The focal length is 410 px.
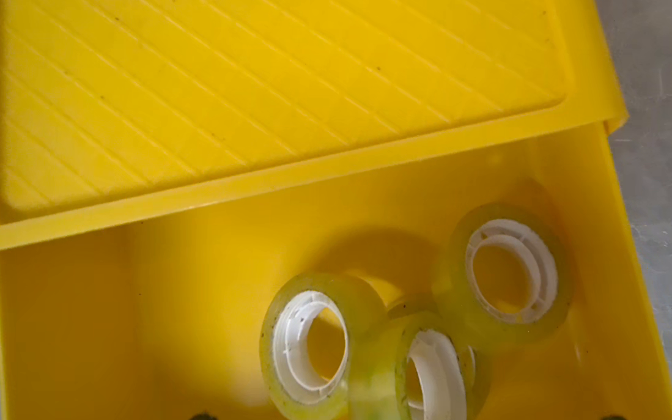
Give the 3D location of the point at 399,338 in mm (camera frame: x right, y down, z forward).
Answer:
(20, 36, 123)

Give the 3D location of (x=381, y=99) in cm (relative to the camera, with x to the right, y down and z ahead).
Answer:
(1.3, -2.7, 10.7)

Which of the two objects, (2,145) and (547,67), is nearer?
(547,67)

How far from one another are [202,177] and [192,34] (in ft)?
0.13

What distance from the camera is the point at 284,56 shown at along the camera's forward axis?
0.378 feet

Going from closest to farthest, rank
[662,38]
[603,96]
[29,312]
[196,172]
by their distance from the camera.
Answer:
[603,96]
[196,172]
[29,312]
[662,38]

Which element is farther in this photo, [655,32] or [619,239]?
[655,32]

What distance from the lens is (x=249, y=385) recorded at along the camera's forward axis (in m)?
0.18

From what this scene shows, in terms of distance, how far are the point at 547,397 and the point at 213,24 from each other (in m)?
0.17

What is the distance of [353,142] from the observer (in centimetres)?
10.7

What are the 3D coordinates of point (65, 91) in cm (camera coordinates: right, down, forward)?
(-7.4, -3.1, 12.8)

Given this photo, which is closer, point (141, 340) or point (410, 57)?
point (410, 57)

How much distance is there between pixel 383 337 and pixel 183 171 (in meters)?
0.07

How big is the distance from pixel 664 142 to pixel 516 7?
277 millimetres

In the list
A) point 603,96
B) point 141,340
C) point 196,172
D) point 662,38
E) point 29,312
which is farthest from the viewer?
point 662,38

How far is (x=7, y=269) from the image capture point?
145 millimetres

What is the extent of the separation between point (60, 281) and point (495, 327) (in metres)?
0.15

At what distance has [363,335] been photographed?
13.4cm

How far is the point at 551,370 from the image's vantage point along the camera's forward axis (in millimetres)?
150

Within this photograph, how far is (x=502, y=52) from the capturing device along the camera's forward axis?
101 millimetres

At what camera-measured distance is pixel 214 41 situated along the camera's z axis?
121mm

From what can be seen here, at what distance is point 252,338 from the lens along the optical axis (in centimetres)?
17.9

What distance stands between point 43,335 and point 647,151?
0.37 m
